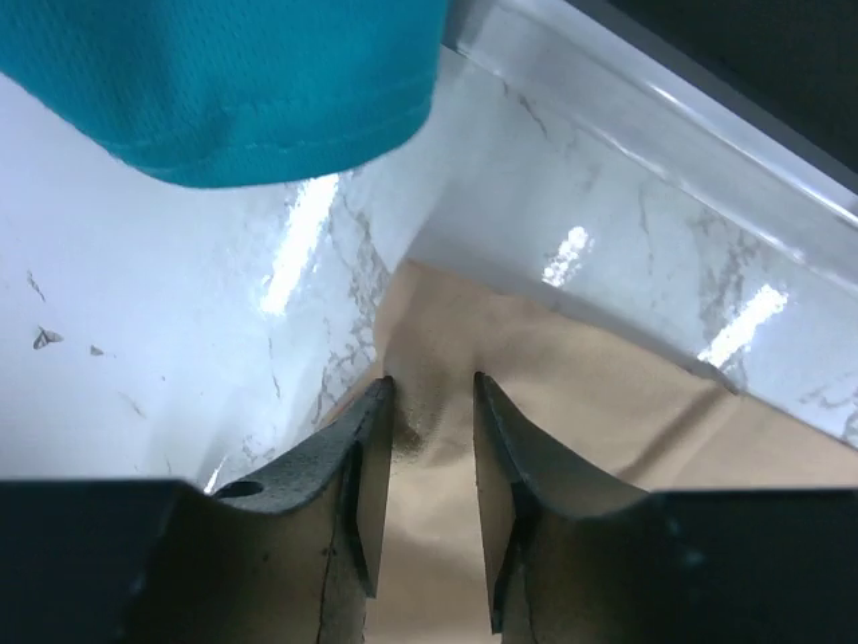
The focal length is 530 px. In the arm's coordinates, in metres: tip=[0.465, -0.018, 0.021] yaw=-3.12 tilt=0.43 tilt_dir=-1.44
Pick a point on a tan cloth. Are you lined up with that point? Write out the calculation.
Tan cloth: at (660, 425)
Going straight down, the gripper lands at: (431, 385)
Error right in the image ≈ 0.068 m
Error up in the image ≈ -0.012 m
Image right, in the arm's axes = (cos(yaw), sin(yaw)) = (cos(-3.12), sin(-3.12)) = (-1.000, -0.022)
Image up, in the arm's axes = (-sin(yaw), cos(yaw)) = (0.022, -1.000)
Move = error right × image right + error up × image up = 0.068 × (-1.000, -0.022) + (-0.012) × (0.022, -1.000) = (-0.068, 0.011) m
Goal = tip + move = (0.465, -0.018) + (-0.068, 0.011) = (0.397, -0.007) m
Length of the move = √((-0.068)² + 0.011²) = 0.069 m
Lined up (within 0.02 m)? 0.069 ≥ 0.02, so no
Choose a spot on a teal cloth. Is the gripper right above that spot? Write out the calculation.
Teal cloth: at (207, 93)
Going straight down, the gripper lands at: (431, 385)
Error right in the image ≈ -0.031 m
Error up in the image ≈ 0.080 m
Image right, in the arm's axes = (cos(yaw), sin(yaw)) = (cos(-3.12), sin(-3.12)) = (-1.000, -0.022)
Image up, in the arm's axes = (-sin(yaw), cos(yaw)) = (0.022, -1.000)
Move = error right × image right + error up × image up = -0.031 × (-1.000, -0.022) + 0.080 × (0.022, -1.000) = (0.033, -0.079) m
Goal = tip + move = (0.465, -0.018) + (0.033, -0.079) = (0.498, -0.097) m
Length of the move = √(0.033² + (-0.079)²) = 0.086 m
Lined up (within 0.02 m)? 0.086 ≥ 0.02, so no
